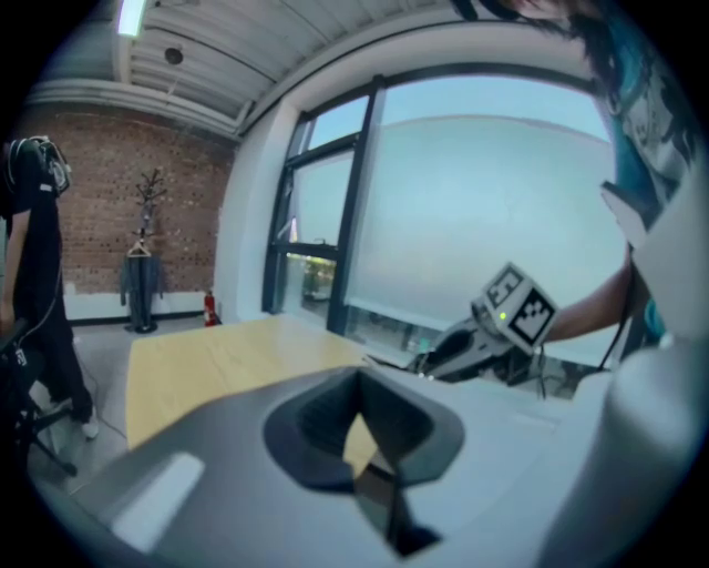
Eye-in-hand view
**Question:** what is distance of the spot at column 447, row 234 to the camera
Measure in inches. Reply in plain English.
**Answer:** The spot at column 447, row 234 appears at a camera distance of 30.8 inches.

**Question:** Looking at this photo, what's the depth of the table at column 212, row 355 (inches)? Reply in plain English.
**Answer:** From the lens, the table at column 212, row 355 is about 13.6 inches away.

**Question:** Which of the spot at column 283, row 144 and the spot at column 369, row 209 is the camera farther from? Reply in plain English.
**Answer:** Depth comparison of the spot at column 283, row 144 and the spot at column 369, row 209: the farther is the spot at column 283, row 144.

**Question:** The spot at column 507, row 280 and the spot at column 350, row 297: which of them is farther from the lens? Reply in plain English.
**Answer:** Of the two, the spot at column 507, row 280 and the spot at column 350, row 297, the farther is the spot at column 350, row 297.

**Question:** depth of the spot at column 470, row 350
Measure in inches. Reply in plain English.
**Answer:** From the lens, the spot at column 470, row 350 is about 7.2 inches away.

